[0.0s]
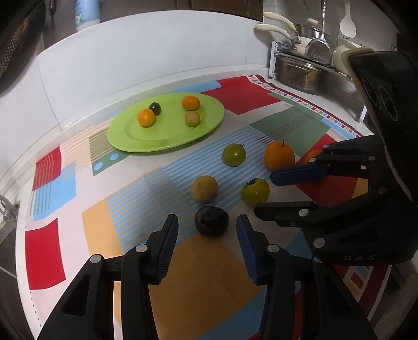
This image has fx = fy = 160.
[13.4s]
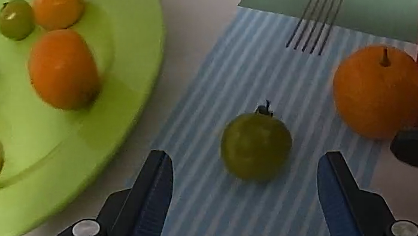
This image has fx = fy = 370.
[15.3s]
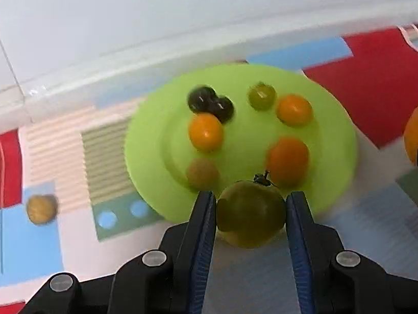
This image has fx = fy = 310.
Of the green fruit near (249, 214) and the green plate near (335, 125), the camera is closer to the green fruit.
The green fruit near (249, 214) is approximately 2.7 cm in width.
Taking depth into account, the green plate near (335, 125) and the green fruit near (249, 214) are 21.3 cm apart.
